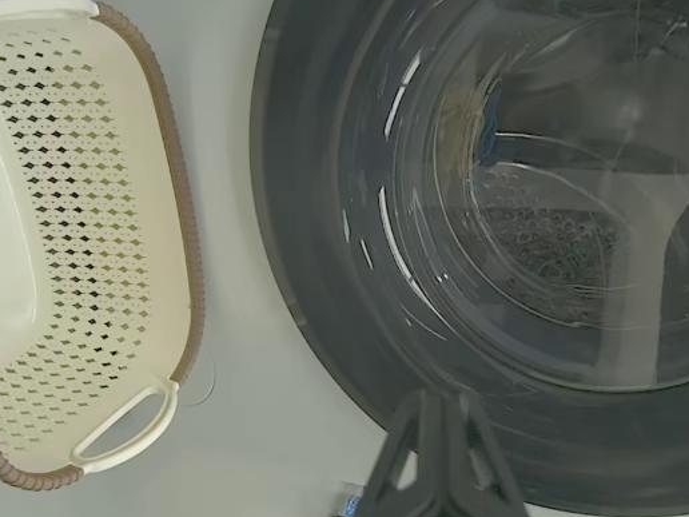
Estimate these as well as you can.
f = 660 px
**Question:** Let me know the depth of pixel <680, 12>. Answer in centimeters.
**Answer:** 37.3 cm.

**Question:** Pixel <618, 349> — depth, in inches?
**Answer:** 18.1 in.

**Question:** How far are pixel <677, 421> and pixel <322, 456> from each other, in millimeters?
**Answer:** 292 mm.

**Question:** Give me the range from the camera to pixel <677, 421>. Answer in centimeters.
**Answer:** 41.9 cm.

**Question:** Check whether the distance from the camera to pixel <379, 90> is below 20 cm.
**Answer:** No.

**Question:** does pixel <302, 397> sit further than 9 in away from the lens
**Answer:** Yes.

